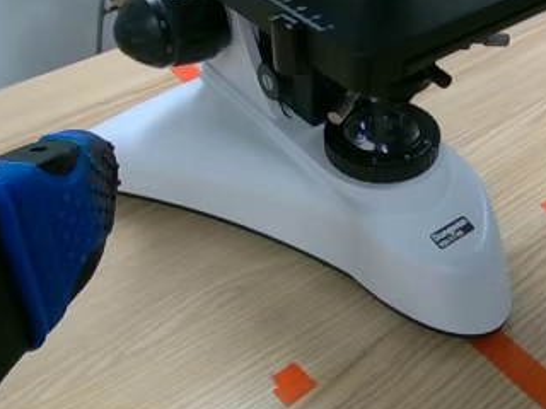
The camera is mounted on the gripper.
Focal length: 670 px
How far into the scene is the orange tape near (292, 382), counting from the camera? around 350 mm
